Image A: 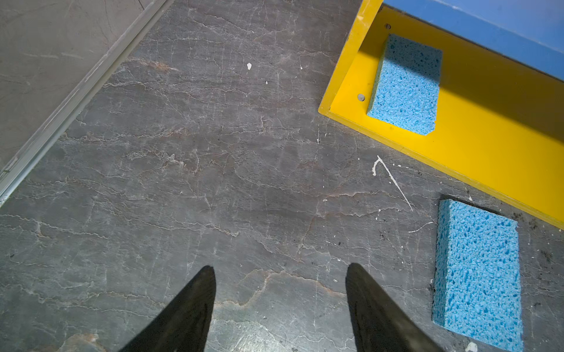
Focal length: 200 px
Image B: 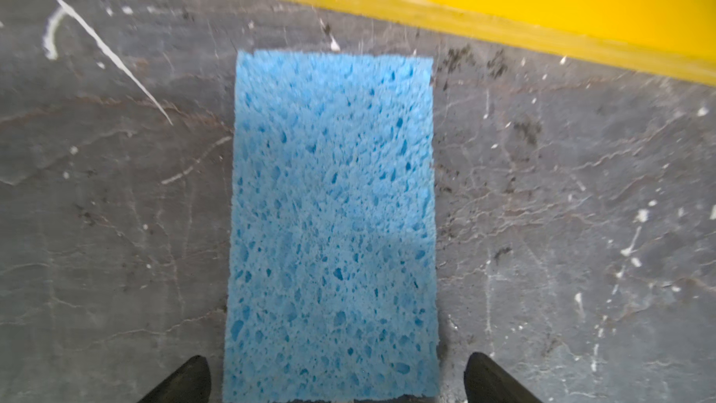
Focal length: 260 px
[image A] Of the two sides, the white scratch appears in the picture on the right.
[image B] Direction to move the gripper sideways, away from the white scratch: right.
